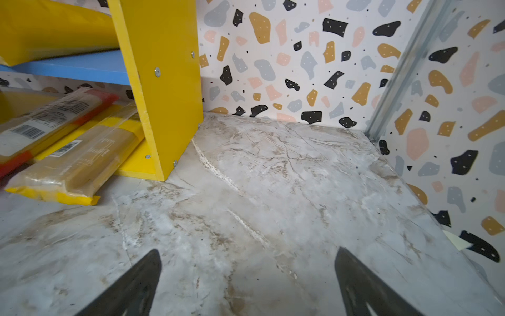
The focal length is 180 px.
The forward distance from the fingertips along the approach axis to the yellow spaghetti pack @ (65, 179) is 4.3 inches.
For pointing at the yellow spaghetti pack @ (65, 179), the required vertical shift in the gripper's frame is down.
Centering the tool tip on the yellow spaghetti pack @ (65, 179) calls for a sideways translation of 8.1 inches to the left.
